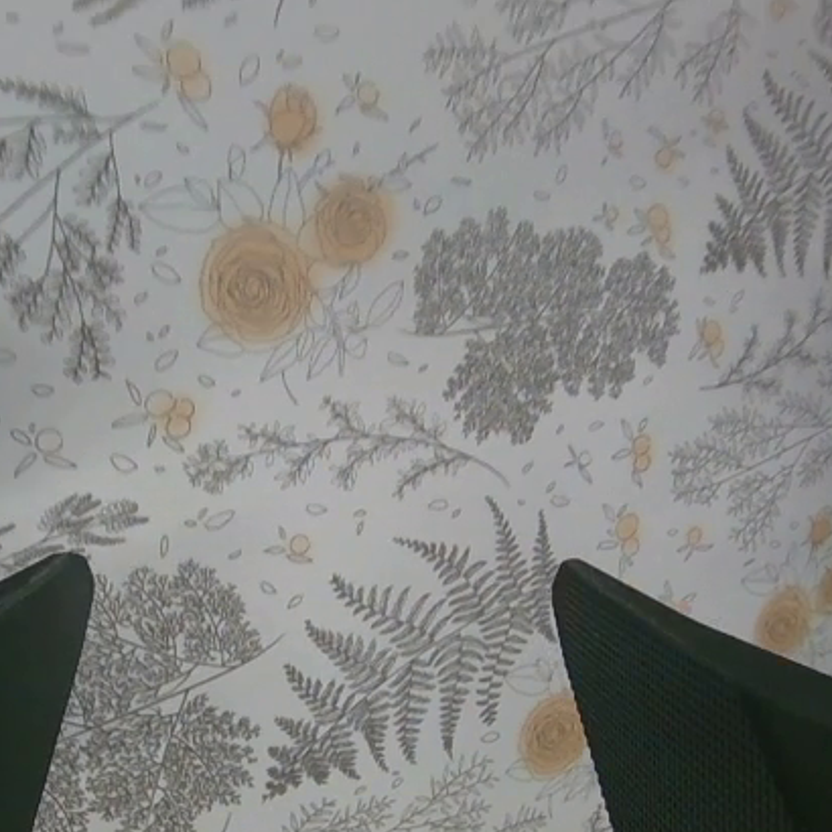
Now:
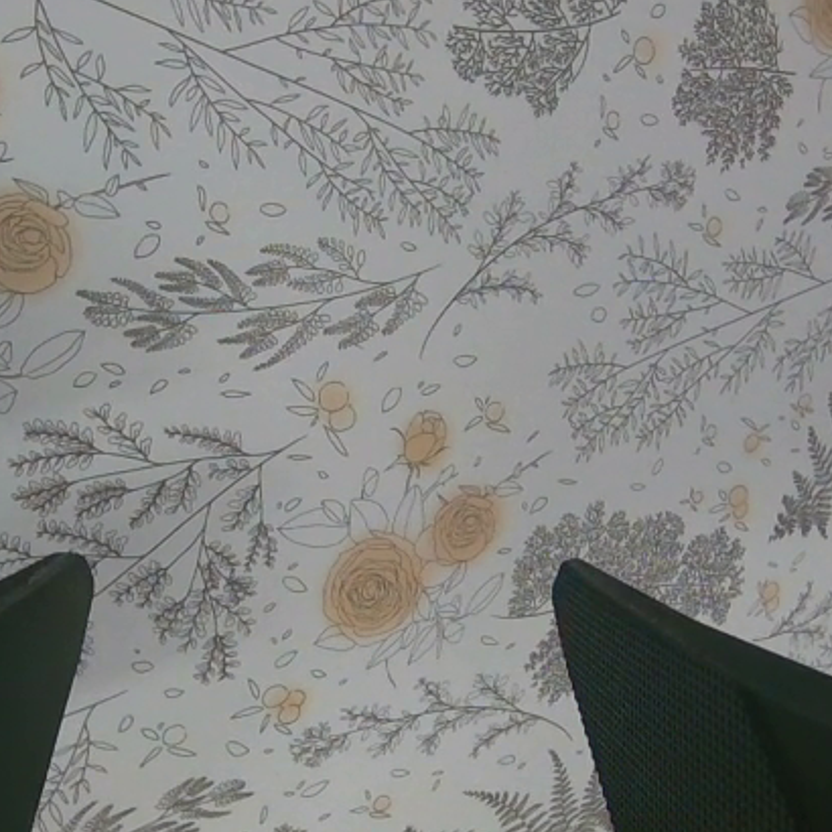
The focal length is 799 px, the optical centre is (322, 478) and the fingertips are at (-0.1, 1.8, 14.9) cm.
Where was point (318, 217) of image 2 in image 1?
out of view
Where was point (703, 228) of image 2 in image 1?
out of view
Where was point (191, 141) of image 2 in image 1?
out of view
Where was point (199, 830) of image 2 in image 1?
[91, 559]
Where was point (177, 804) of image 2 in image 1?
[62, 525]
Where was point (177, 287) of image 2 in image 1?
out of view
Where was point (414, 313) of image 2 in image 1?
out of view
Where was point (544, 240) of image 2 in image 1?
out of view
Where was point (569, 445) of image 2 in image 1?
[457, 140]
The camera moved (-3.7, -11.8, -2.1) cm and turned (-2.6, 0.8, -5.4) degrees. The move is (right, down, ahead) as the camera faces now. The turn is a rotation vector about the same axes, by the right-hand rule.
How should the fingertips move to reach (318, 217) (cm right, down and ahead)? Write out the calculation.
Match in image 1: out of view, so can't triangulate
Estimated depth ≈ 24.3 cm
Right of the camera = (x - centre x) * depth / focal length = (318 - 322) * 24.3 / 799 = -0.1 cm
Down from the camera = (y - centre y) * depth / focal length = (217 - 478) * 24.3 / 799 = -7.9 cm
From the fingertips = (right, down, depth) - fingertips = (-0.1, -7.9, 24.3) - (-0.1, 1.8, 14.9) = (0.0, -9.7, 9.4) cm
Is that point where the fingertips would close? no
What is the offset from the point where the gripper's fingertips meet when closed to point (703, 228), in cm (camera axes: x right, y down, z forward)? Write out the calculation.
Match in image 1: out of view, so can't triangulate
Estimated depth ≈ 30.3 cm
Right of the camera ≈ 14.6 cm
Down from the camera ≈ -9.6 cm
From the fingertips = (right, down, depth) - fingertips = (14.6, -9.6, 30.3) - (-0.1, 1.8, 14.9) = (14.7, -11.4, 15.4) cm
Is that point where the fingertips would close? no
